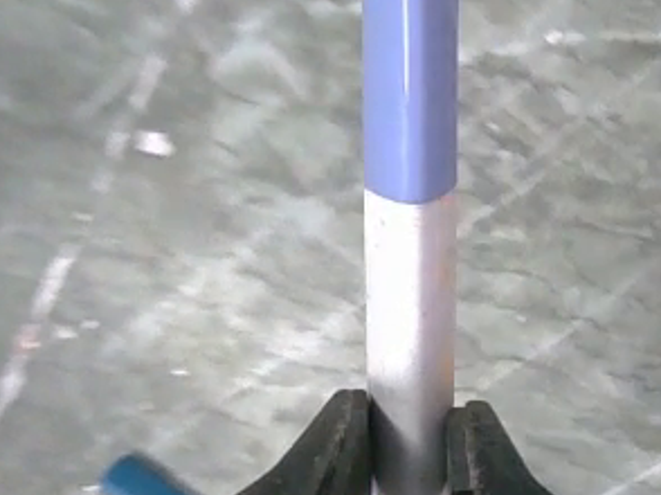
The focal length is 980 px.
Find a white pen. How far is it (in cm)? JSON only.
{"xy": [412, 1], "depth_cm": 11.7}
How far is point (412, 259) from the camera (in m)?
0.13
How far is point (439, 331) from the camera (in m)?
0.14
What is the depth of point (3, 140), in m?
0.26
